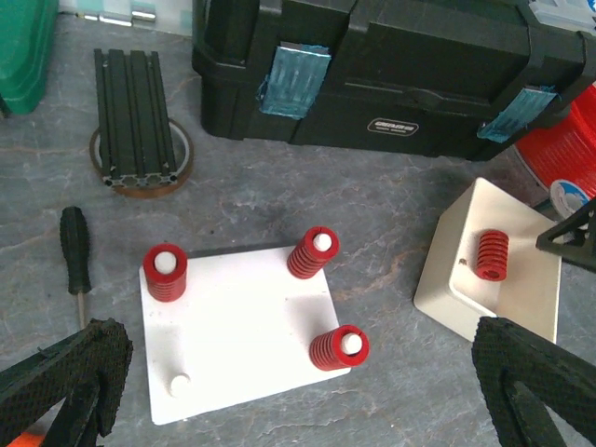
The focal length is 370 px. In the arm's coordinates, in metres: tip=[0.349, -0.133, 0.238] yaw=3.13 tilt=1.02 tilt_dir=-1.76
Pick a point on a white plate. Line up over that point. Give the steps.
White plate: at (237, 326)
Where the gripper would land: (242, 426)
Gap right in the picture ≈ -0.013 m
Gap up in the picture ≈ 0.071 m
Picture right, in the arm's axes = (cos(yaw), sin(yaw)) = (cos(3.13), sin(3.13)) = (-1.000, 0.012)
Picture up, in the arm's axes = (-sin(yaw), cos(yaw)) = (-0.012, -1.000)
Move = gap right * picture right + gap up * picture up = -0.013 * (-1.000, 0.012) + 0.071 * (-0.012, -1.000) = (0.012, -0.071) m
Target = tip + move = (0.349, -0.133) + (0.012, -0.071) = (0.361, -0.204) m
Distance to move = sqrt(0.012^2 + (-0.071)^2) = 0.072 m
Lined up before moving (within 0.02 m)? 0.072 >= 0.02, so no
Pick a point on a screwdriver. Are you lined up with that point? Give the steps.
Screwdriver: at (75, 262)
Where the gripper would land: (242, 426)
Gap right in the picture ≈ -0.144 m
Gap up in the picture ≈ 0.105 m
Picture right, in the arm's axes = (cos(yaw), sin(yaw)) = (cos(3.13), sin(3.13)) = (-1.000, 0.012)
Picture up, in the arm's axes = (-sin(yaw), cos(yaw)) = (-0.012, -1.000)
Move = gap right * picture right + gap up * picture up = -0.144 * (-1.000, 0.012) + 0.105 * (-0.012, -1.000) = (0.143, -0.107) m
Target = tip + move = (0.349, -0.133) + (0.143, -0.107) = (0.492, -0.240) m
Distance to move = sqrt(0.143^2 + (-0.107)^2) = 0.179 m
Lined up (within 0.02 m)? 0.179 >= 0.02, so no
